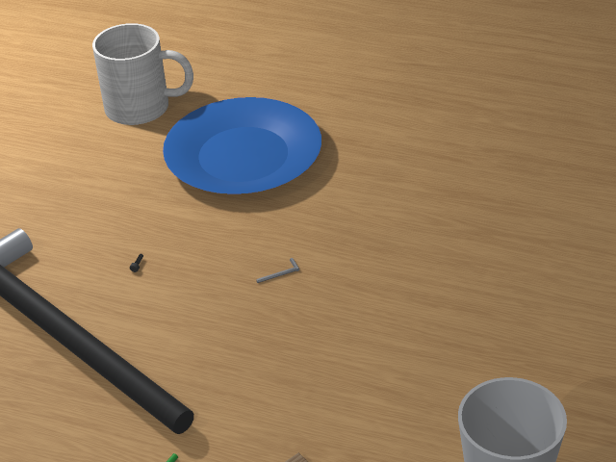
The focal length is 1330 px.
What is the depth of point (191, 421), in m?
1.21
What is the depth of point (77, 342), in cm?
127.3
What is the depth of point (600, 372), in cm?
124.1
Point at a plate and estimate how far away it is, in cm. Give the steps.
Position in the image: (242, 145)
Opposite edges: (163, 150), (320, 140)
Size in pixels = √((320 − 163)² + (150 − 140)²) = 157 px
Real size ≈ 17.8 cm
Distance from the camera = focal length × real size ÷ size in pixels = 1330 × 17.8 ÷ 157 = 150.8 cm
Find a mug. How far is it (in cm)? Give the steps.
Position in the image: (138, 77)
Opposite edges: (136, 24), (153, 119)
Size in pixels = √((153 − 136)² + (119 − 24)²) = 97 px
Real size ≈ 11.3 cm
Distance from the camera = focal length × real size ÷ size in pixels = 1330 × 11.3 ÷ 97 = 154.9 cm
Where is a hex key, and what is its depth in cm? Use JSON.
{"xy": [280, 273], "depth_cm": 136.1}
